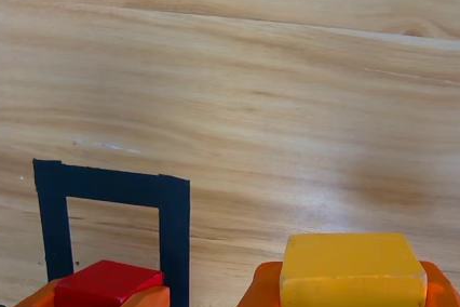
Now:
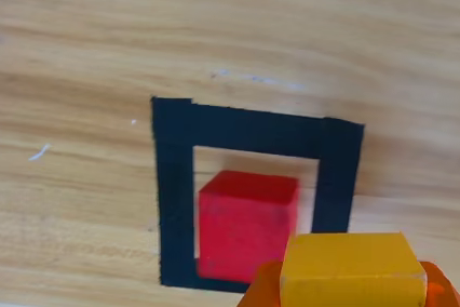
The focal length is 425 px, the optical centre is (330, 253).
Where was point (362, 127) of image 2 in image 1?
[188, 182]
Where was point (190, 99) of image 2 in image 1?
[60, 161]
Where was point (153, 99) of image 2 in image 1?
[34, 161]
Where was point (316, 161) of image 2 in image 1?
[157, 209]
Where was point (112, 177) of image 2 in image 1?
[10, 220]
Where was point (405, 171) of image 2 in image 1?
[226, 217]
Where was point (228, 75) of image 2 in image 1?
[85, 142]
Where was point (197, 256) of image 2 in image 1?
hidden
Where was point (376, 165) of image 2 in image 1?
[203, 213]
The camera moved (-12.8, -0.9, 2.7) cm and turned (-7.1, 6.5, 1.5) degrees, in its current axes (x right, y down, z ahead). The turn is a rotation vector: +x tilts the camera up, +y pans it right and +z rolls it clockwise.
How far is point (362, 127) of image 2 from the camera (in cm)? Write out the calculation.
In image 1: (188, 182)
Lens distortion: small
Without the rotation = (188, 182) rotated by (7.1, -6.5, -1.5) degrees = (124, 126)
Shift in x = 124 - 362 = -238 px
Pixels from centre = 124 - 330 = -206 px
Depth = (focal length · move right - pixels from centre · move ahead) / shift = (425 · (-12.8) - (-206) · 2.7) / (-238) = (-5440 - (-556.2)) / (-238) = -4883.8 / (-238) = 20.5 cm
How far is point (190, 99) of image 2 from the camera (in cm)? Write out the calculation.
In image 1: (60, 161)
Lens distortion: small
Without the rotation = (60, 161) rotated by (7.1, -6.5, -1.5) degrees = (-29, 102)
Shift in x = -29 - 190 = -219 px
Pixels from centre = -29 - 330 = -359 px
Depth = (focal length · move right - pixels from centre · move ahead) / shift = (425 · (-12.8) - (-359) · 2.7) / (-219) = (-5440 - (-969.3)) / (-219) = -4470.7 / (-219) = 20.4 cm
